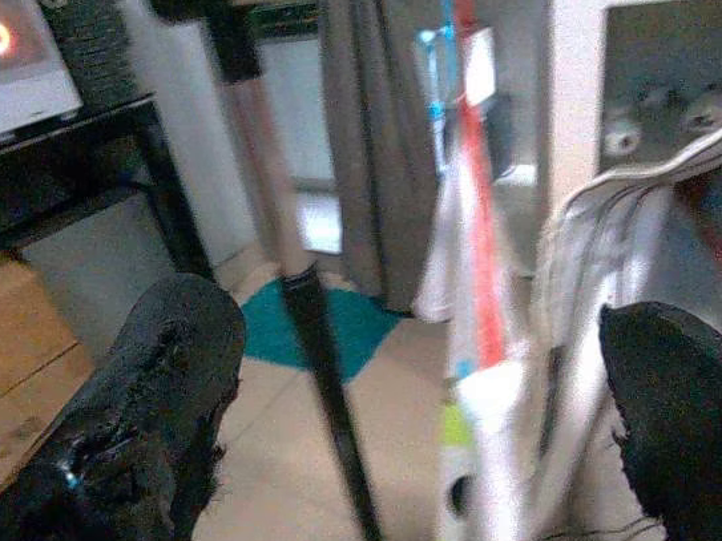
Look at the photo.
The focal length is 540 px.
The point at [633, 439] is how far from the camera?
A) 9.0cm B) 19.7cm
A) 9.0cm
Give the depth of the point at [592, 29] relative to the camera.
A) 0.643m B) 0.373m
A) 0.643m
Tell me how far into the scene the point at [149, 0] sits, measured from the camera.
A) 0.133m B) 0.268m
B) 0.268m
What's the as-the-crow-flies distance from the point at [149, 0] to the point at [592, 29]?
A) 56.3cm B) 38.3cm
A) 56.3cm
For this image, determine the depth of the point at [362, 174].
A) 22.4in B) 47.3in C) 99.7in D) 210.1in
B) 47.3in
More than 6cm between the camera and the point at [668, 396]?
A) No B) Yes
B) Yes
